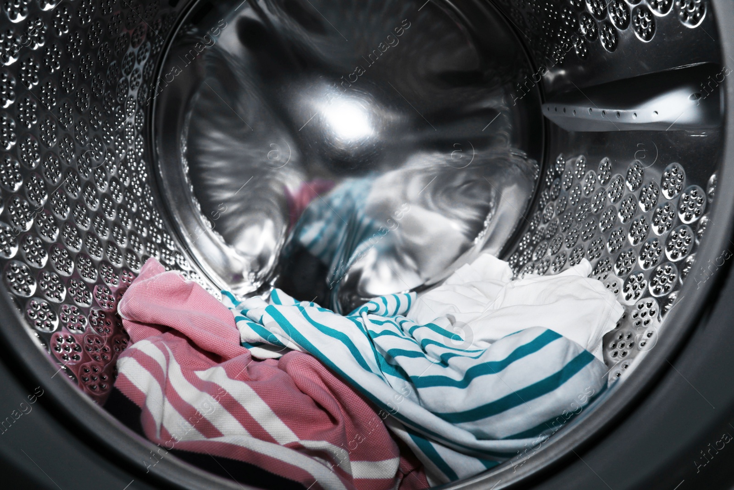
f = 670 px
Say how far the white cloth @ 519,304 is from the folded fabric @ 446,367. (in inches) Approx. 3.2 in.
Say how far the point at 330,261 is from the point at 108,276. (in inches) Approx. 7.4 in.
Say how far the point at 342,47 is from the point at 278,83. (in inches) Approx. 2.4 in.
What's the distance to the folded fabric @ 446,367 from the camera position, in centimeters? Approx. 41.2 cm.
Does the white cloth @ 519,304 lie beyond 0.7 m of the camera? No.
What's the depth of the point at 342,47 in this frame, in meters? Approx. 0.539 m.
